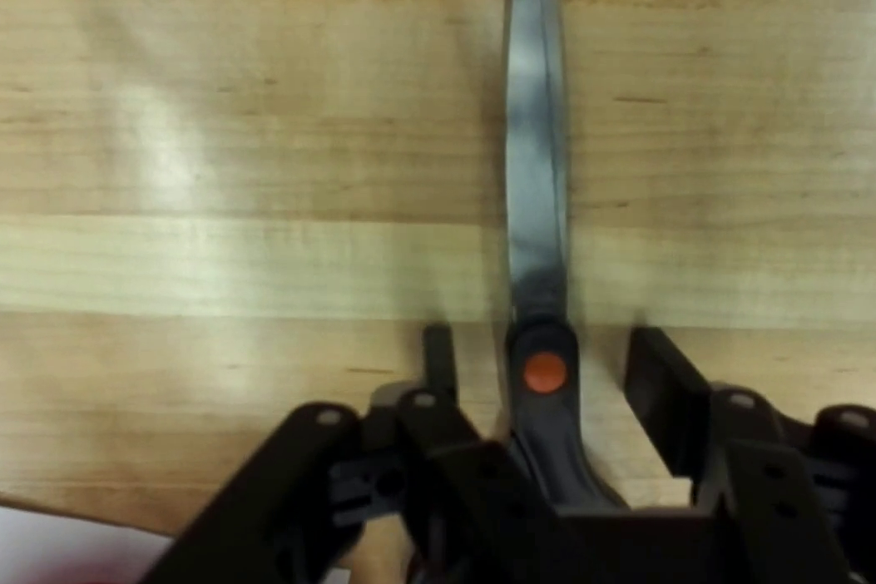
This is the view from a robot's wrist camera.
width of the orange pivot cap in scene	1 cm
